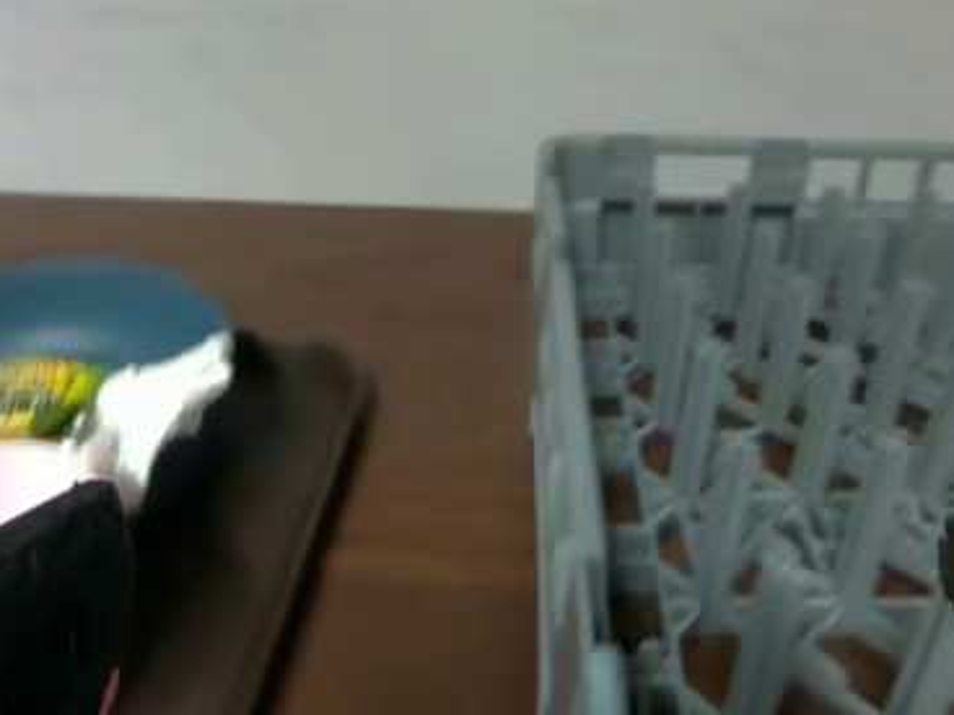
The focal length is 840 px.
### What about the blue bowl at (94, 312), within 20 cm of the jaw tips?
No

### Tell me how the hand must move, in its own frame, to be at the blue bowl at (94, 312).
23.1 cm left, 14.5 cm down, 31.5 cm forward

